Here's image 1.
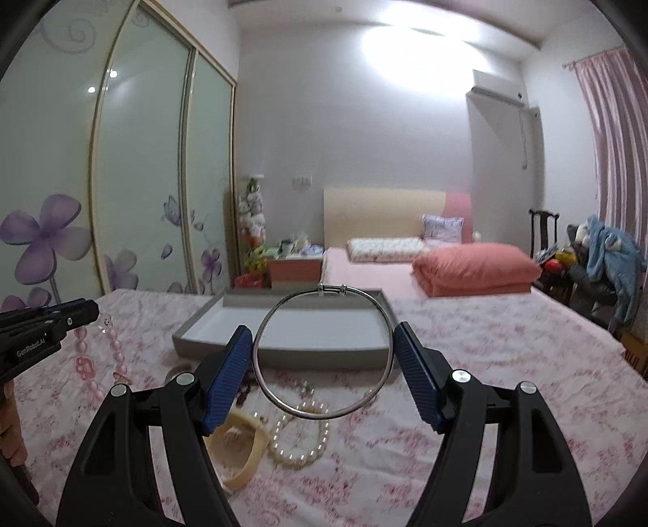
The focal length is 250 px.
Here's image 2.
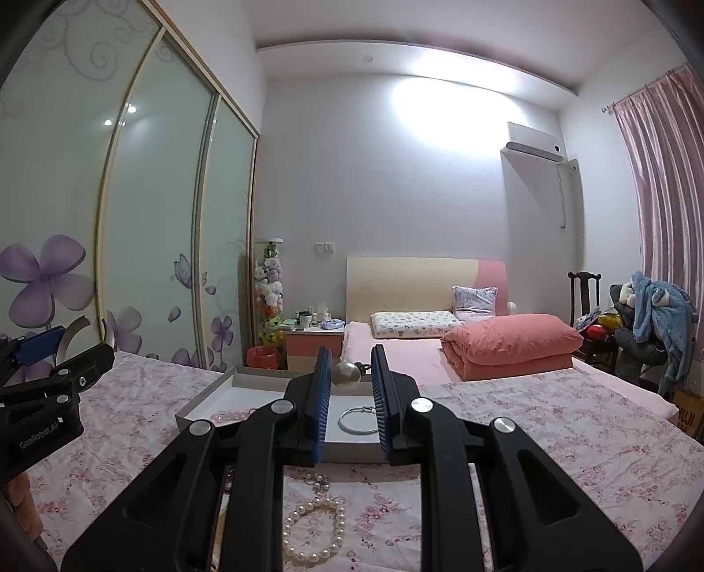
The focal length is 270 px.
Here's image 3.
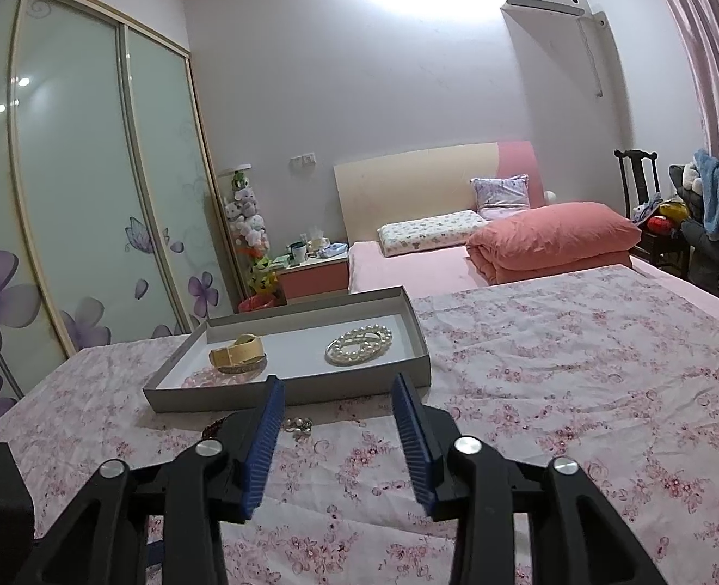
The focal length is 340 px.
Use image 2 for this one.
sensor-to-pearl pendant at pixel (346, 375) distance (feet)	0.4
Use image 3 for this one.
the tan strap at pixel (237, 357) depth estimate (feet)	1.2
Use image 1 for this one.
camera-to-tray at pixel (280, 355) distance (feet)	1.0
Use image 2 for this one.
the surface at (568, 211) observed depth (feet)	7.6
